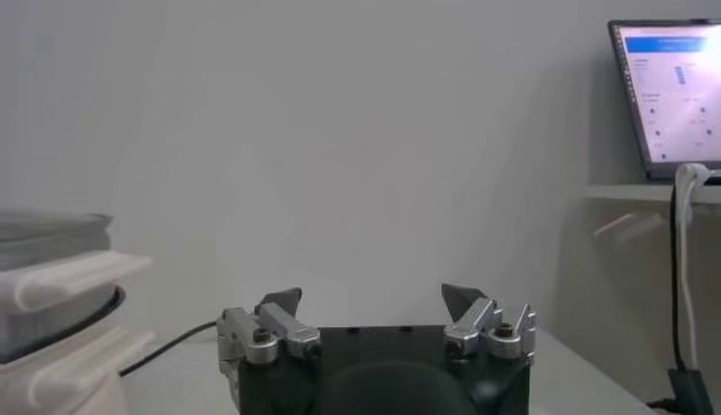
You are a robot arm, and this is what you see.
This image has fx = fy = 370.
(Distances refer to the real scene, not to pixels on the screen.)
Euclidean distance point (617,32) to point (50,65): 85.1 cm
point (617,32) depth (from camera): 56.2 cm
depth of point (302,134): 57.7 cm
